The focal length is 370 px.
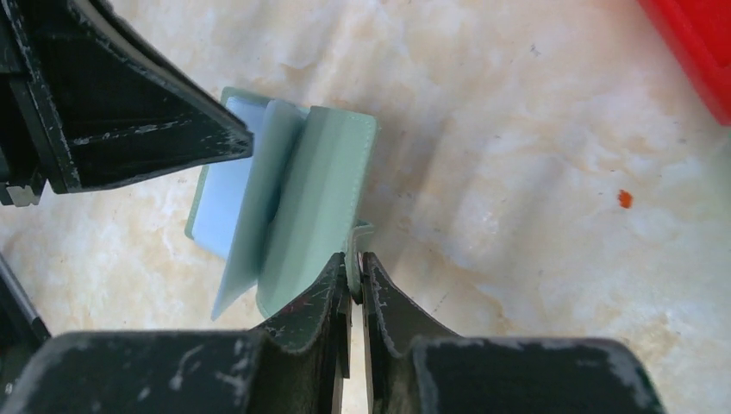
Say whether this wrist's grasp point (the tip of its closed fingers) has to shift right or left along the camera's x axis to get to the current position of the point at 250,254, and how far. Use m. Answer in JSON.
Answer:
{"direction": "left", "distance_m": 0.057}

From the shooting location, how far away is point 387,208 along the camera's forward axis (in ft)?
0.626

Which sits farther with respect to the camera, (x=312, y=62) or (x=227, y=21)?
(x=227, y=21)

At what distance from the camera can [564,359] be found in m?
0.032

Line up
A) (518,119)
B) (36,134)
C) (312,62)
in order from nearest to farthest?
1. (36,134)
2. (518,119)
3. (312,62)

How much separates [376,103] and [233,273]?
11.7 cm

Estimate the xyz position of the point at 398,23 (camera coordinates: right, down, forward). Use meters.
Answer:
(0.017, -0.097, 0.194)

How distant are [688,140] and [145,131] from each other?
21.7 centimetres

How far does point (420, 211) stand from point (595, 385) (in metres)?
0.153

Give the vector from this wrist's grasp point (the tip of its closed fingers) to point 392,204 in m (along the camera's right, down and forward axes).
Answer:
(0.018, -0.023, 0.041)

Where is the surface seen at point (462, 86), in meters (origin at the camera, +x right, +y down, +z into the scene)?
(0.046, -0.058, 0.177)

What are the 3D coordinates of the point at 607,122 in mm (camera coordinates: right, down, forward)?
(98, -35, 149)

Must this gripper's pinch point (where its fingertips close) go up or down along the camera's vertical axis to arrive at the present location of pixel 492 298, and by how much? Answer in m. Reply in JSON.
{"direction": "down", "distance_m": 0.019}

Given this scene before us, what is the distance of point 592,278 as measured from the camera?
0.149 meters

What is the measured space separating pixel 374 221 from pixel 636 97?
12.4cm

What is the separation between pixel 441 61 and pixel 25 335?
1.408ft

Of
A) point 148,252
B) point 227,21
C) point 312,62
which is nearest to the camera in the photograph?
point 312,62

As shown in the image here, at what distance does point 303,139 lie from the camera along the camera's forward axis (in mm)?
186

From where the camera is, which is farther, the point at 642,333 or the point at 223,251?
the point at 223,251

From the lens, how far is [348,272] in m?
0.127

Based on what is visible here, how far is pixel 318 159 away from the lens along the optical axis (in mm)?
171

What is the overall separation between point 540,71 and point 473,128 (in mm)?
37

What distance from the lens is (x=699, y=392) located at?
5.19 inches

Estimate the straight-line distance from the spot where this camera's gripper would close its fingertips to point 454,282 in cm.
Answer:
5.3

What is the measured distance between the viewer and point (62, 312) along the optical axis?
329mm

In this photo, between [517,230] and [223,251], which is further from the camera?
[223,251]

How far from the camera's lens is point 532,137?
16.2cm
